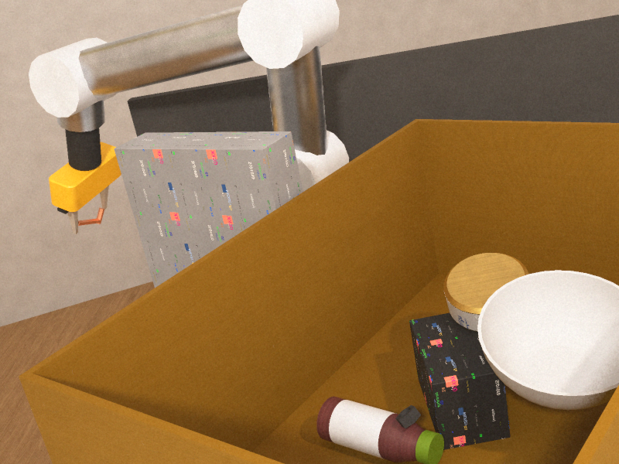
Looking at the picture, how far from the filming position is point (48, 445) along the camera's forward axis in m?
0.621

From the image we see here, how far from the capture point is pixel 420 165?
102.4 cm

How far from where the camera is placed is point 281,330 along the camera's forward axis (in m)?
0.833

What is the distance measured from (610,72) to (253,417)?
0.724 meters

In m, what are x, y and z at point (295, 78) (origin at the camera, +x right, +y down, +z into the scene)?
(-0.016, -0.185, 0.971)

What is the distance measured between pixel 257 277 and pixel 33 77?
0.523 metres

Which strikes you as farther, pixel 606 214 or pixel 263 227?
pixel 606 214

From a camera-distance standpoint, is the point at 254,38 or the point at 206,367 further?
the point at 254,38

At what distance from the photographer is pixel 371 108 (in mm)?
1194

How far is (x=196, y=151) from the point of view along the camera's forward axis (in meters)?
0.844

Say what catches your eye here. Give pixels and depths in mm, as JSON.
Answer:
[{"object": "bottle", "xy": [377, 432], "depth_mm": 748}, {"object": "bowl", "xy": [554, 338], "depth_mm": 766}, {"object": "nut", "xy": [408, 416], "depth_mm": 728}, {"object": "box", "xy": [458, 383], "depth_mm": 736}]

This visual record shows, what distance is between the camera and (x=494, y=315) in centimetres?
75.1

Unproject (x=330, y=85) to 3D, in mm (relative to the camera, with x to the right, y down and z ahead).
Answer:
(30, -216, 1184)

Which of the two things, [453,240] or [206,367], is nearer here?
[206,367]

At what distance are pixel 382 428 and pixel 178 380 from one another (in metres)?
0.194

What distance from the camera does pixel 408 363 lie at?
90.9 centimetres

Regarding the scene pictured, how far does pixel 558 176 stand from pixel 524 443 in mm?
325

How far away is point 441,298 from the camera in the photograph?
1.028m
